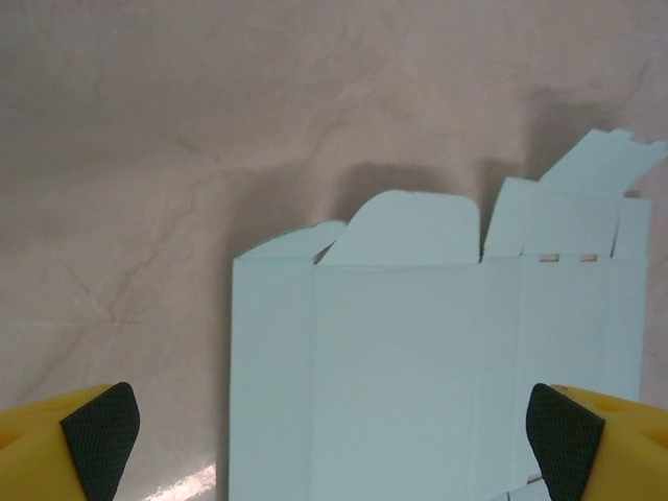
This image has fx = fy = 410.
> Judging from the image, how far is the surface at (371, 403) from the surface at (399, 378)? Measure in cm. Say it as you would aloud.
two centimetres
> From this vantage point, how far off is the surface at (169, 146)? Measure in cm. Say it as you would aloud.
fifteen centimetres
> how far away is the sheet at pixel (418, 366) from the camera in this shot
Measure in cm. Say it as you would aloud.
twenty-one centimetres
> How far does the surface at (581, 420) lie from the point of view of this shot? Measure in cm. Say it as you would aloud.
seven centimetres
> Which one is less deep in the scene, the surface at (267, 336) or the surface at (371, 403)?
the surface at (267, 336)
